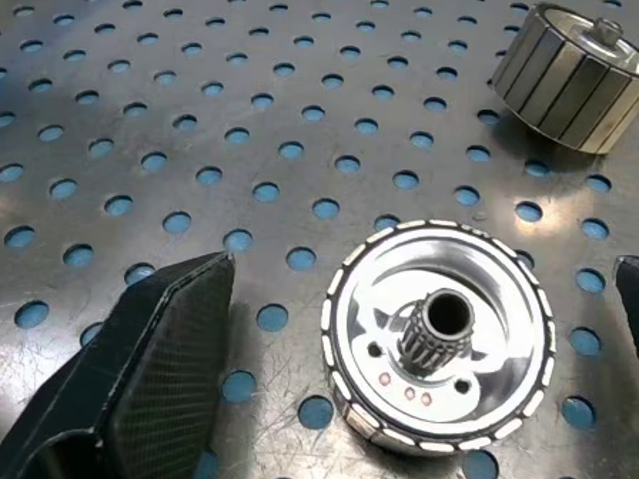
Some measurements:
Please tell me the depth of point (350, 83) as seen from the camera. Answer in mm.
154 millimetres

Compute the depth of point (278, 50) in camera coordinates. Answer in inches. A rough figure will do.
6 inches

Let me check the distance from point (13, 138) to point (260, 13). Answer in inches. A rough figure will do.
3 inches

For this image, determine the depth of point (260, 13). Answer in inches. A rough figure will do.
7 inches

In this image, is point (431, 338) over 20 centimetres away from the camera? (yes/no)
no

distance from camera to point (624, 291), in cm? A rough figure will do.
10 centimetres

